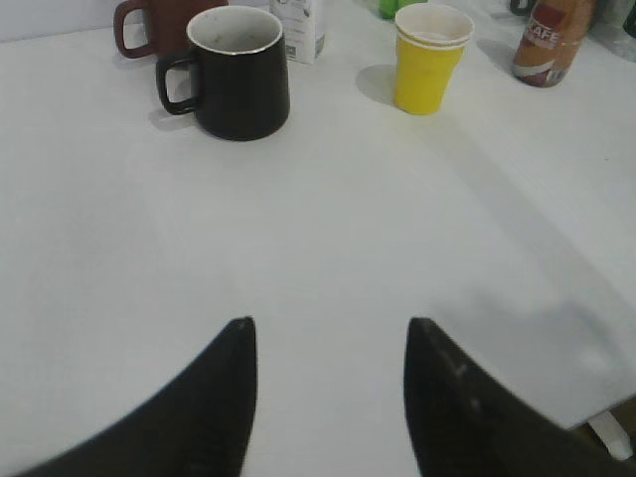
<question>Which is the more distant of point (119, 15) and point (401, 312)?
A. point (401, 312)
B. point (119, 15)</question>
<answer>B</answer>
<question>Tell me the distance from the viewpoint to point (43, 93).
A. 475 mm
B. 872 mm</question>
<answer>A</answer>
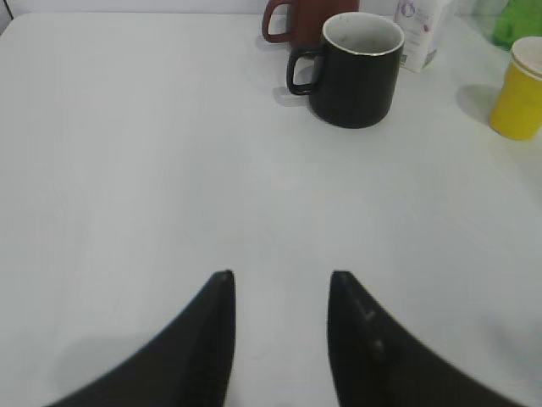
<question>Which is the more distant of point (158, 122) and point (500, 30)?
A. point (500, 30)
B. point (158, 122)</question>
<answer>A</answer>
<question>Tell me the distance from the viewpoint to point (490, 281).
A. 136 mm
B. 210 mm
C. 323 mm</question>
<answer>C</answer>
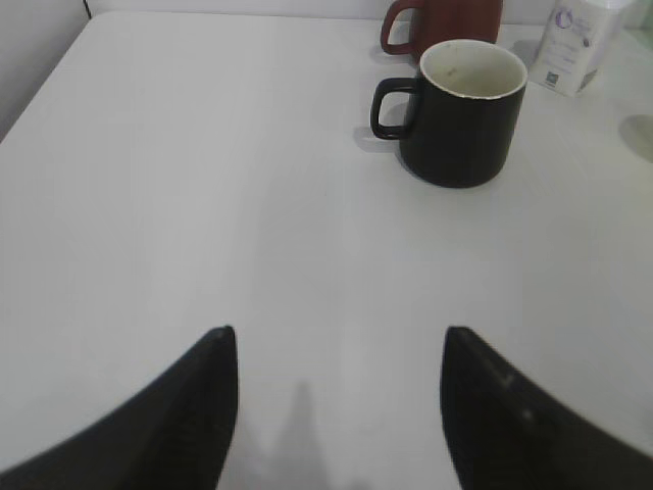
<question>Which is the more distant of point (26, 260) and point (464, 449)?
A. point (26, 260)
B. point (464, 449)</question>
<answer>A</answer>
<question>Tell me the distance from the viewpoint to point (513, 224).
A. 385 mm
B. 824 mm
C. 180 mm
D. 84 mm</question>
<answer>A</answer>
